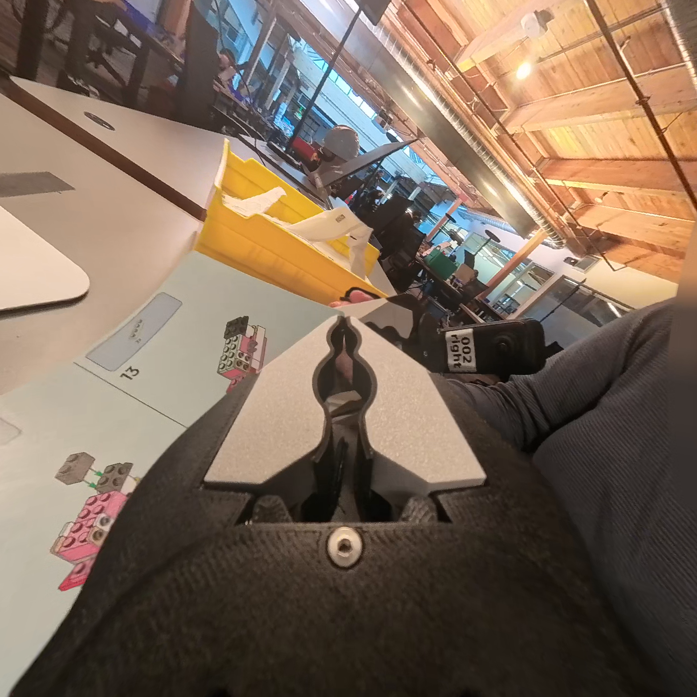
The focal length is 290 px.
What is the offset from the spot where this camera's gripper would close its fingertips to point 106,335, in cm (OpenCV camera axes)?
(-15.4, 0.7, 3.4)

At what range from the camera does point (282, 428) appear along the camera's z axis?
0.077 metres

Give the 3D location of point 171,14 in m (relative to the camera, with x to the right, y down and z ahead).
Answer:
(-2.389, -4.511, 3.948)

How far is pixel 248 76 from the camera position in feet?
14.404

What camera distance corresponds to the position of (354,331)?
0.119 meters

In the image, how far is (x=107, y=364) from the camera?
172mm

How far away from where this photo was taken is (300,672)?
0.038m

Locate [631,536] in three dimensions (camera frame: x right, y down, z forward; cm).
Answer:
(24.3, 16.1, 25.1)

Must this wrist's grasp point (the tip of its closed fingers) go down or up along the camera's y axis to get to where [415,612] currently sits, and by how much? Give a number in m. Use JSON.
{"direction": "down", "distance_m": 0.054}

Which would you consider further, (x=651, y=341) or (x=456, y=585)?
(x=651, y=341)

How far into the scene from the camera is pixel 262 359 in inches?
6.66

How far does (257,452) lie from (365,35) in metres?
6.624

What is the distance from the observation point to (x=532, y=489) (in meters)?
0.063

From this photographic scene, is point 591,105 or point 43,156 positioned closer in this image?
point 43,156

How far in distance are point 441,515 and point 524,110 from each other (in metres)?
6.488

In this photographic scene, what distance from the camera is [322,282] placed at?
0.998 ft

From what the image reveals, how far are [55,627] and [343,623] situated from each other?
117 millimetres

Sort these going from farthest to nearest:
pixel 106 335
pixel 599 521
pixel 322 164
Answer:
pixel 322 164
pixel 599 521
pixel 106 335

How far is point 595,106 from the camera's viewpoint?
3367 mm

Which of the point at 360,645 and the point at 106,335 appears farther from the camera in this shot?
the point at 106,335

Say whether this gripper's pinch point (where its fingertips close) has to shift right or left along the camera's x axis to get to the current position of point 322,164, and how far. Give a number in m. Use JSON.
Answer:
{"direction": "left", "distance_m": 0.164}

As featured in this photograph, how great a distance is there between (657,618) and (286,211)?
559 millimetres

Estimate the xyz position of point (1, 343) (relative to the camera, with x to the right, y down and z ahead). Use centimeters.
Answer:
(-17.3, -0.2, 14.6)

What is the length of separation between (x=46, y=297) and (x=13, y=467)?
11.1 cm

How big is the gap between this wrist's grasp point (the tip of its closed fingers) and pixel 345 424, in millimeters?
136

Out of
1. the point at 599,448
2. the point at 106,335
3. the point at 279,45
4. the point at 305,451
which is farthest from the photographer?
the point at 279,45

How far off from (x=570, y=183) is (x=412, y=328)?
20.904ft
